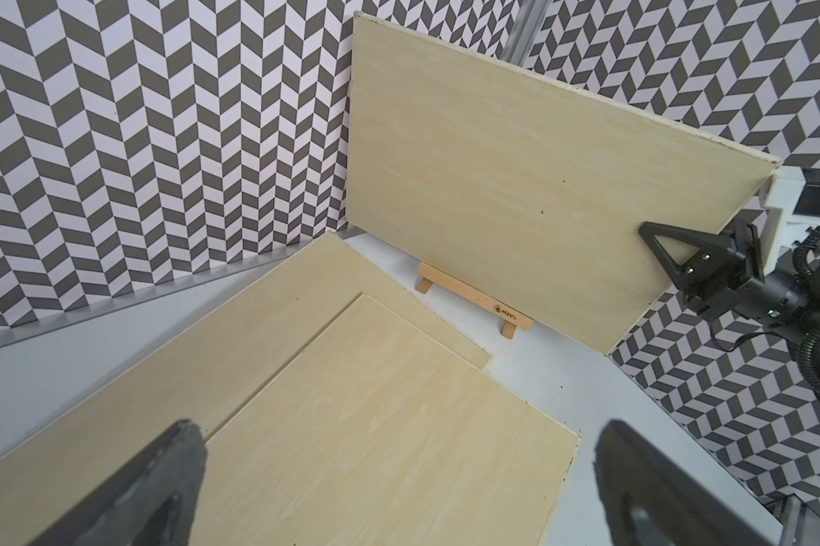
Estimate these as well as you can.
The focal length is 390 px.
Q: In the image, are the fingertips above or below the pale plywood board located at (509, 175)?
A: Below.
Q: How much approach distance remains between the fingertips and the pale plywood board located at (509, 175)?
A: 38.4 cm.
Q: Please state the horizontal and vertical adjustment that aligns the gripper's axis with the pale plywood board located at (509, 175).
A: Right: 17.3 cm and down: 5.4 cm.
